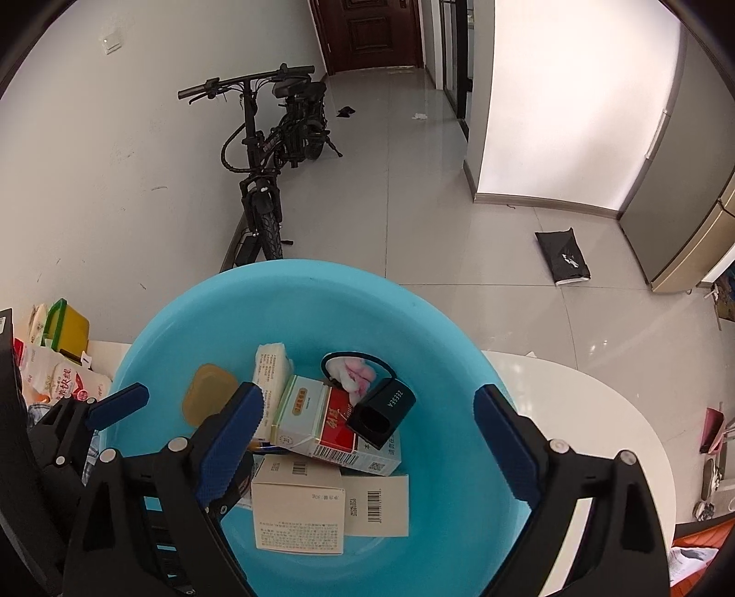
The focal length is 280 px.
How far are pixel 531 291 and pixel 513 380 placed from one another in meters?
0.975

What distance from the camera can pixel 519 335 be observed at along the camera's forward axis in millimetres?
959

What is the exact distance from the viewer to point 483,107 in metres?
0.895

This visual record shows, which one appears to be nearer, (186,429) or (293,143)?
(186,429)

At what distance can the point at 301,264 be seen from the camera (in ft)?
0.589

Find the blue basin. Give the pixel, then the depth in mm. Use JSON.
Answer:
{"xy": [293, 299], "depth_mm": 185}

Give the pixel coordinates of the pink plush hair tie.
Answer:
(353, 374)

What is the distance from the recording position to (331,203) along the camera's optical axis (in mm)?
1430

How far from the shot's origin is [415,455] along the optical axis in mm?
187

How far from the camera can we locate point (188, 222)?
1001mm

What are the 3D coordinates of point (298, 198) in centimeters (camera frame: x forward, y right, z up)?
(149.2, -38.5, 62.3)

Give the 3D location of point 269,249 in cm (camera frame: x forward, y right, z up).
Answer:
(110.9, -40.1, 24.5)

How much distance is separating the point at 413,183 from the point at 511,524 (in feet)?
5.098

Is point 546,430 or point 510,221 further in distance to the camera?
point 510,221

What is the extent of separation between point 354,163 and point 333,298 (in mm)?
1663

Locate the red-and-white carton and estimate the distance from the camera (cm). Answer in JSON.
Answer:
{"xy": [322, 426], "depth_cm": 17.0}

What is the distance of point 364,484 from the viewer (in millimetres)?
174

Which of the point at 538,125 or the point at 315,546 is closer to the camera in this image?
the point at 315,546

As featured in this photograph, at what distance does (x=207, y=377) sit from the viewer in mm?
205

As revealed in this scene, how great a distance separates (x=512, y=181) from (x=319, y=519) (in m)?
1.469

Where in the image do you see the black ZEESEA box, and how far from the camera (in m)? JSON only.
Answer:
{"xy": [381, 412], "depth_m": 0.169}
